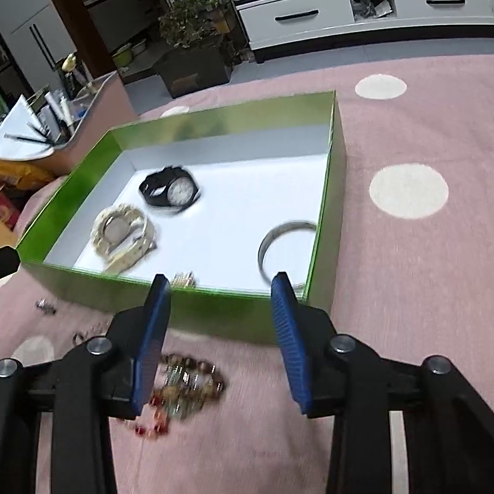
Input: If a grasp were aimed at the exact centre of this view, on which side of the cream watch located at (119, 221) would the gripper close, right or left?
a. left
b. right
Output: b
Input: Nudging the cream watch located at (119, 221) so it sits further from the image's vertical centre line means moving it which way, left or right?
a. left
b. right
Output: a
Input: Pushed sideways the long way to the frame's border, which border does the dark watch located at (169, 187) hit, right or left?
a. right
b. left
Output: a
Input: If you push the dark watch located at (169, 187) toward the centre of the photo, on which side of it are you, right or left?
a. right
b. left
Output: b
